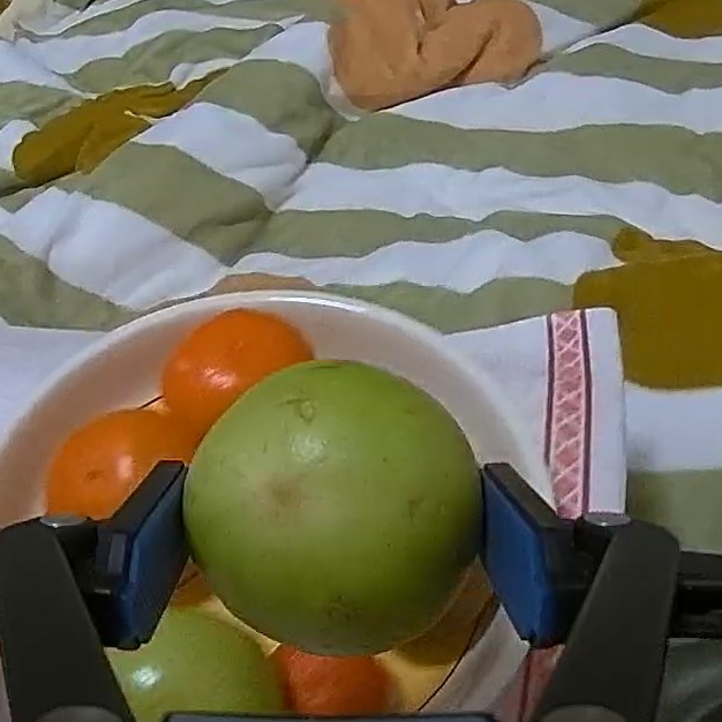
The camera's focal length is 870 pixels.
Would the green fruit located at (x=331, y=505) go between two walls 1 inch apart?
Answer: No
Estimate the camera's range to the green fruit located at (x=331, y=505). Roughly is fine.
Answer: 5 inches
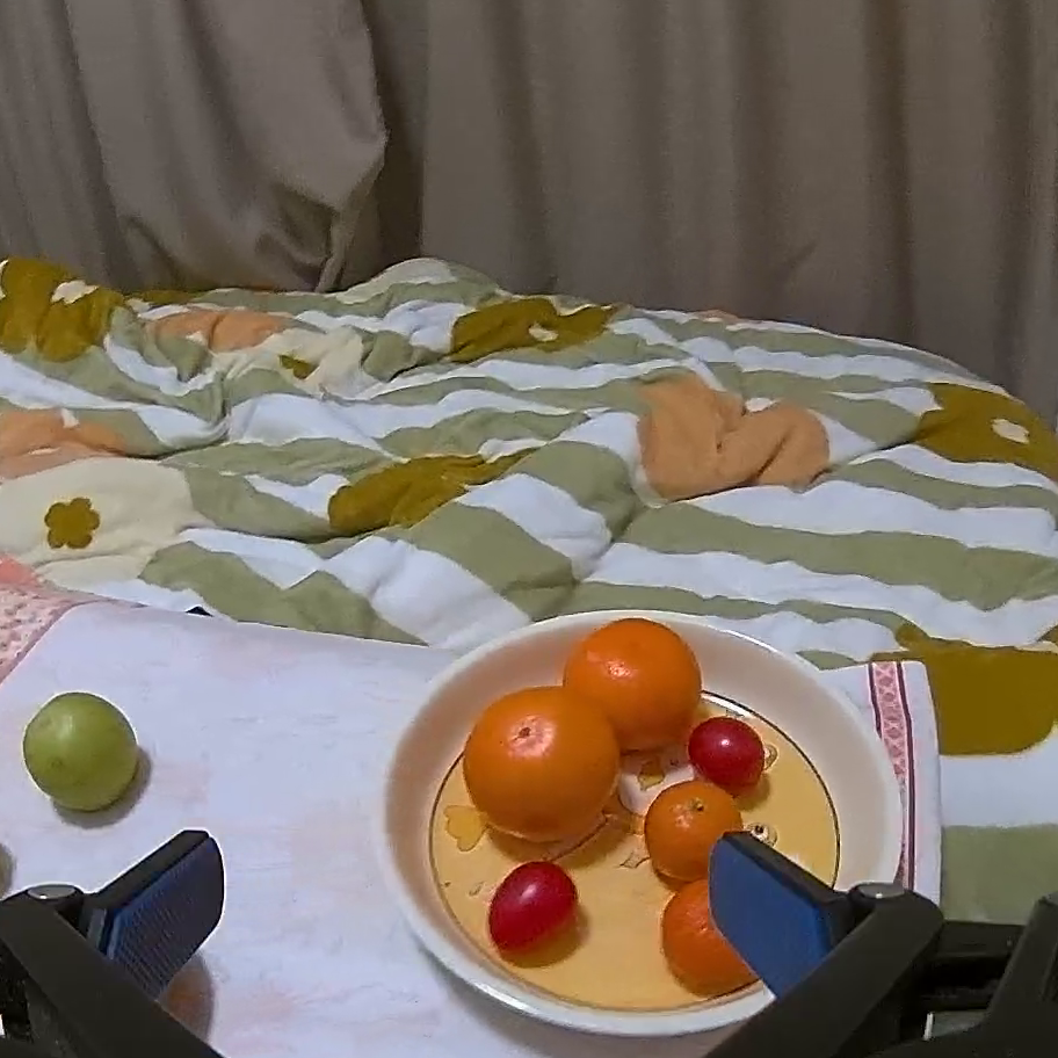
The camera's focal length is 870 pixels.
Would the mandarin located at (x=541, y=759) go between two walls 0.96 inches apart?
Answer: No
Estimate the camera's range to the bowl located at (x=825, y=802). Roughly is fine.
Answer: 13 inches
